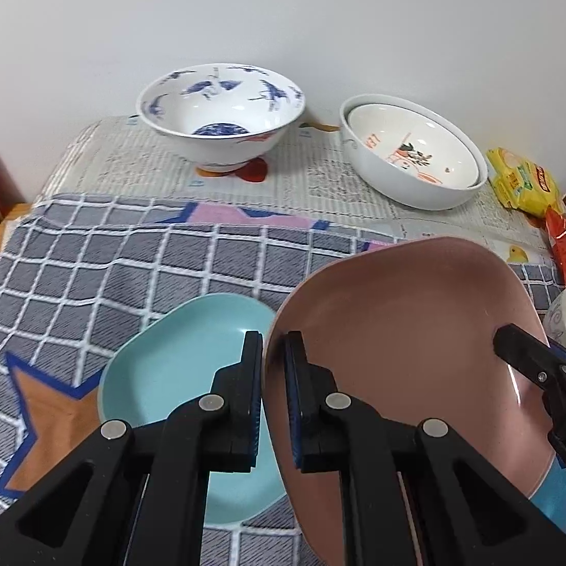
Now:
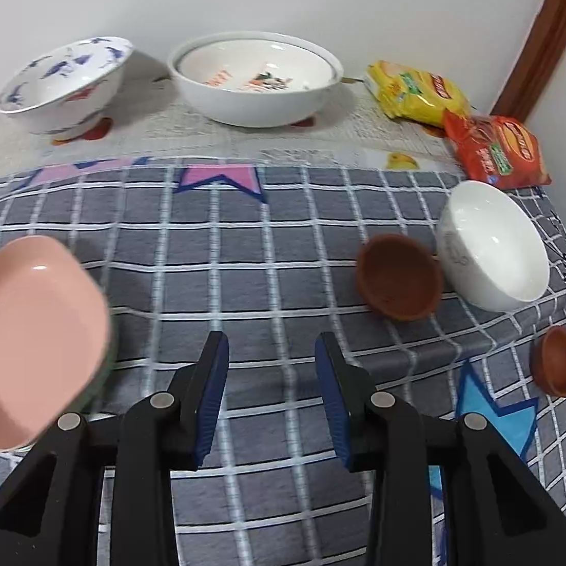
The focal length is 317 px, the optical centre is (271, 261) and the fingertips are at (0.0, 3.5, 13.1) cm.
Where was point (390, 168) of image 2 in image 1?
[511, 261]
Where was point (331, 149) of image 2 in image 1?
[471, 237]
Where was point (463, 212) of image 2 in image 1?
out of view
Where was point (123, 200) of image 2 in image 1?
[309, 266]
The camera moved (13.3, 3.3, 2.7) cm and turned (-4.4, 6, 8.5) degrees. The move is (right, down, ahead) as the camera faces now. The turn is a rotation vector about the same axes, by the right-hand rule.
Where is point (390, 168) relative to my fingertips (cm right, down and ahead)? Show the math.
Match in image 1: (511, 261)
Lens distortion: too large to triangulate
Depth by eye ~ 31.1 cm
Right of the camera ~ 12.7 cm
Down from the camera ~ -9.9 cm
Offset = (right, down, depth) - fingertips = (12.7, -9.9, 31.1) - (0.0, 3.5, 13.1) = (12.7, -13.4, 18.0) cm
Would closing now pinch that exact spot? no
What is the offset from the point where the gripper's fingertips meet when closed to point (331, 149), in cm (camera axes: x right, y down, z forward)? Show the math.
Match in image 1: (471, 237)
Lens distortion: too large to triangulate
Depth by eye ~ 31.3 cm
Right of the camera ~ 6.3 cm
Down from the camera ~ -11.8 cm
Offset = (right, down, depth) - fingertips = (6.3, -11.8, 31.3) - (0.0, 3.5, 13.1) = (6.3, -15.3, 18.2) cm
Would closing now pinch that exact spot? no
